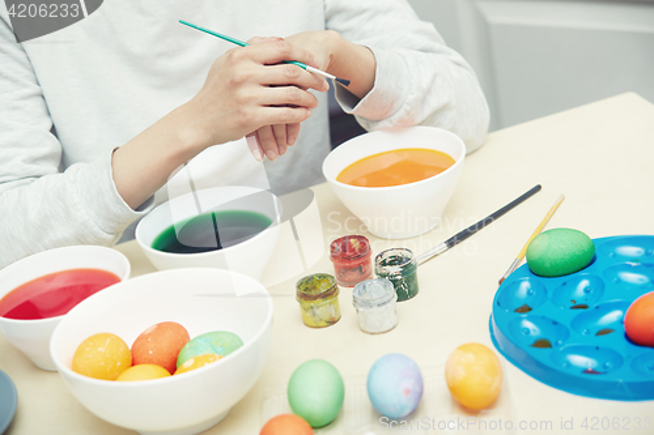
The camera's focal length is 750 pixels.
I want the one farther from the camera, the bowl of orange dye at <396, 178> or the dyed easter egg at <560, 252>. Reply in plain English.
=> The bowl of orange dye is more distant.
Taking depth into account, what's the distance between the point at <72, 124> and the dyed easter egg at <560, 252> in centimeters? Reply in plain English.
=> My estimate is 60.0 centimeters.
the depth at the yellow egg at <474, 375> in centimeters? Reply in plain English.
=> 54.2 centimeters.
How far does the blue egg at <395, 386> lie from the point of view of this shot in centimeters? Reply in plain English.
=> It's about 54.6 centimeters away.
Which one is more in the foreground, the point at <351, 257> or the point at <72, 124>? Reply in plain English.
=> The point at <351, 257> is nearer the lens.
